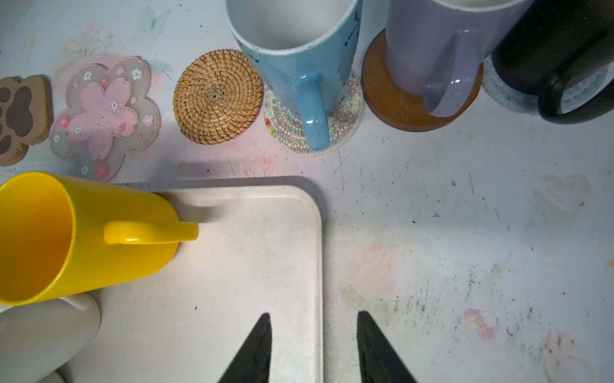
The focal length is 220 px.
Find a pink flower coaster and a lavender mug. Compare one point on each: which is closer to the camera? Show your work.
Pink flower coaster: pixel (107, 125), depth ≈ 27.1 cm
Lavender mug: pixel (442, 35), depth ≈ 13.5 cm
Compare the depths: 13.5 < 27.1
Closer: lavender mug
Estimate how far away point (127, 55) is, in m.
0.28
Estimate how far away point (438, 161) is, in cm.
20.5
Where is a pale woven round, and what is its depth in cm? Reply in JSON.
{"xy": [218, 89], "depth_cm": 24.9}
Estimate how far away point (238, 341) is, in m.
0.21
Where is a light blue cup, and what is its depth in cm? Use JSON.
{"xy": [310, 80], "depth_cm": 13.4}
